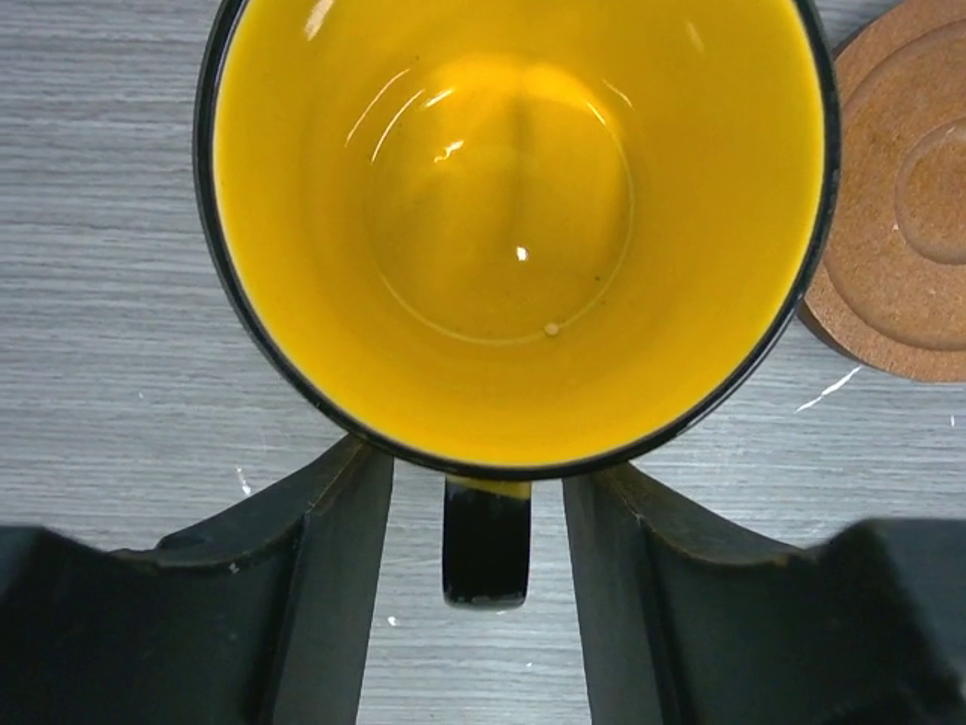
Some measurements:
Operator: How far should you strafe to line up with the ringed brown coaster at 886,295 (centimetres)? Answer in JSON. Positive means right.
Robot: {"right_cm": 11.9}
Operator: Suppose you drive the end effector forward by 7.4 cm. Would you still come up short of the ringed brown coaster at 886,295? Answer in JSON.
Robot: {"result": false}
